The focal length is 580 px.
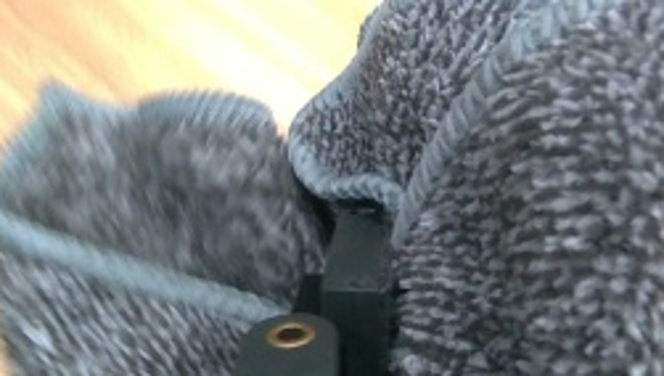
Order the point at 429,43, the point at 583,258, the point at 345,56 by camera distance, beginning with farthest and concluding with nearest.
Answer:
1. the point at 345,56
2. the point at 429,43
3. the point at 583,258

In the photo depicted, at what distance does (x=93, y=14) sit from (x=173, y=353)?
0.115 m

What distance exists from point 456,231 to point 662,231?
0.025m

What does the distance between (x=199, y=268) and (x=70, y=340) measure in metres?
0.022

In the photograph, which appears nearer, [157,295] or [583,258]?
[583,258]

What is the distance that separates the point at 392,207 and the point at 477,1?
0.034 metres

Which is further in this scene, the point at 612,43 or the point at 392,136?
the point at 392,136

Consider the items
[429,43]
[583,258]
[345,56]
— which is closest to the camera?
[583,258]

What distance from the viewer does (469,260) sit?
0.072 m

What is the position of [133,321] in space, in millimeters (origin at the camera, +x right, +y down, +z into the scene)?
(-31, 21, 94)

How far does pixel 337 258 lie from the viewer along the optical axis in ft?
0.272

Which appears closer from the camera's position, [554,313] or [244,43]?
[554,313]

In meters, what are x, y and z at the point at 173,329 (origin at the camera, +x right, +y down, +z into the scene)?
(-0.024, 0.022, 0.093)

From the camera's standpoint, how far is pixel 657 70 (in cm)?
6.6

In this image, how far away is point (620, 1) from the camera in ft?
0.228

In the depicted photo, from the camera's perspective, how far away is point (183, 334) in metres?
0.093

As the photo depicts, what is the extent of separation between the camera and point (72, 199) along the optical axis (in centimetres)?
10.9

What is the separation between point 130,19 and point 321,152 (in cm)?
9.4

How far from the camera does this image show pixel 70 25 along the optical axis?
0.167 m

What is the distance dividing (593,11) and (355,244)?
4.6cm

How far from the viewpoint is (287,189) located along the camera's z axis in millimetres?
104

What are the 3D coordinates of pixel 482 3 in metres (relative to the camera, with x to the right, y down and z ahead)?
(0.023, -0.028, 0.085)

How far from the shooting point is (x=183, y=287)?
3.81 inches
